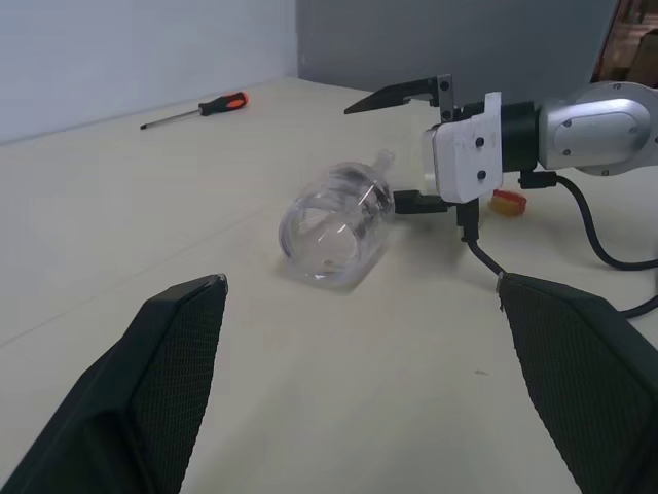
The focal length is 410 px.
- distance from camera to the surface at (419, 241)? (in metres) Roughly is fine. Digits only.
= 0.34
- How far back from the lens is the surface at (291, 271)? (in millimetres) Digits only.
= 310
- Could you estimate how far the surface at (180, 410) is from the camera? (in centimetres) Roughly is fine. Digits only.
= 7
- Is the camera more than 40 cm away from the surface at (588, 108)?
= no
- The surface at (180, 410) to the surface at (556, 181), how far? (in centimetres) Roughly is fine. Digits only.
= 30
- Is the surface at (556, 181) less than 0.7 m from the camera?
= yes
